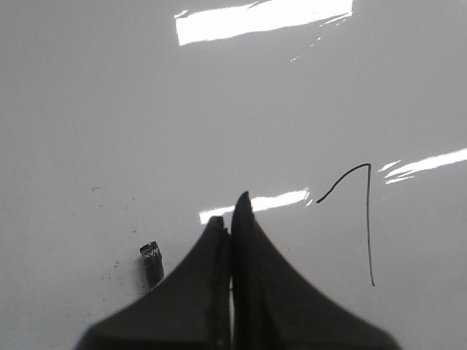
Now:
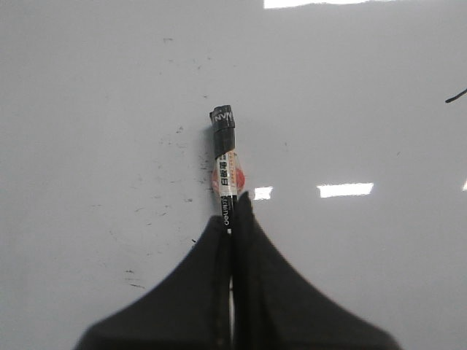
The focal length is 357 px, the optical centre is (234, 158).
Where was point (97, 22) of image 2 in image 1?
[31, 183]
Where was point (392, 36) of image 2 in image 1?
[273, 158]
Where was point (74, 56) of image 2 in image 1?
[14, 217]
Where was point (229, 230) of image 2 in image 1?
on the gripper
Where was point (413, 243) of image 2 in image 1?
hidden
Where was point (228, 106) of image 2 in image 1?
[154, 243]
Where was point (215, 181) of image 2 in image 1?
hidden
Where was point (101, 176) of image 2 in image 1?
[54, 319]
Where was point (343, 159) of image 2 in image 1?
hidden
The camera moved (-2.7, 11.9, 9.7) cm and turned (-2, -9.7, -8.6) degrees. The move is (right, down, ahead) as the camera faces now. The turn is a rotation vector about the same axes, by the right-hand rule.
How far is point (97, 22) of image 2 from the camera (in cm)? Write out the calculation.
Same point in image 1: (31, 183)
Lens distortion: small
With the camera's turn undone = (31, 183) rotated by (2, 9.7, 8.6) degrees = (104, 145)
Parallax in y = 145 - 22 = 123 px
Pixels from centre = 145 - 158 = -13 px
Depth = (focal length · move down - pixels from centre · move ahead) / parallax = (357 · 11.9 - (-13) · 9.7) / 123 = (4248.3 - (-126.1)) / 123 = 4374.4 / 123 = 35.6 cm
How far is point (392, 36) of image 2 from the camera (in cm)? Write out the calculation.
Same point in image 1: (273, 158)
Lens distortion: small
With the camera's turn undone = (273, 158) rotated by (2, 9.7, 8.6) degrees = (336, 156)
Parallax in y = 156 - 36 = 120 px
Pixels from centre = 156 - 158 = -2 px
Depth = (focal length · move down - pixels from centre · move ahead) / parallax = (357 · 11.9 - (-2) · 9.7) / 120 = (4248.3 - (-19.4)) / 120 = 4267.7 / 120 = 35.6 cm
